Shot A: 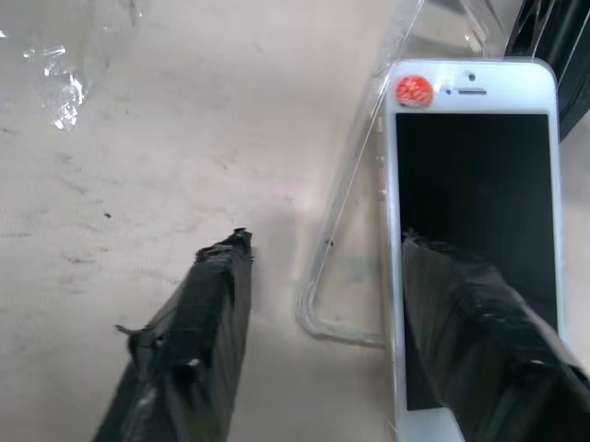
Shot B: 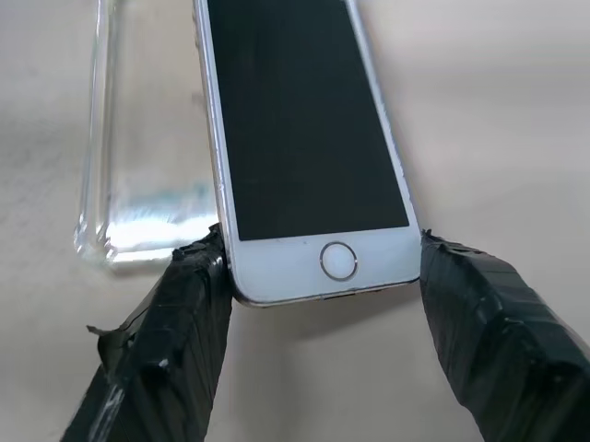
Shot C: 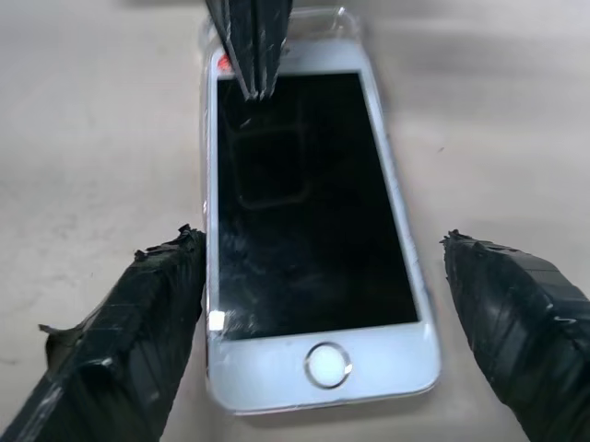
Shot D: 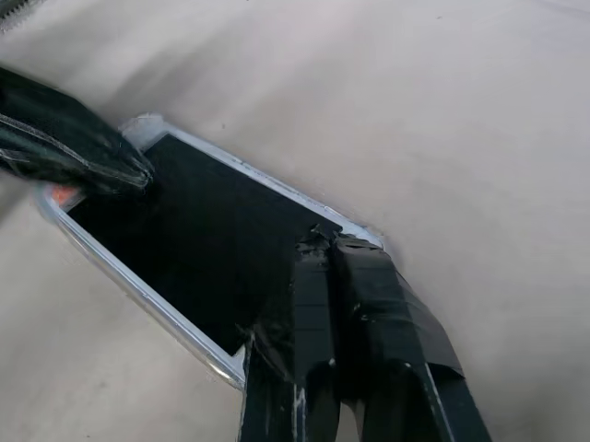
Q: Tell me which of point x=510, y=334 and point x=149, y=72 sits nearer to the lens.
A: Point x=510, y=334.
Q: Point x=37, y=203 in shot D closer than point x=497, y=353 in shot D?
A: No.
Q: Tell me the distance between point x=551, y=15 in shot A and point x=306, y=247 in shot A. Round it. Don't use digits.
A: Twelve centimetres.
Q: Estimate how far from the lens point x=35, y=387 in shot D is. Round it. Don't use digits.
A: Ten centimetres.
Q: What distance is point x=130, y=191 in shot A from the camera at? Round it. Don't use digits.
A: Ten centimetres.
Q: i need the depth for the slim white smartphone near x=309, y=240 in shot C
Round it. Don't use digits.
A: Ten centimetres.
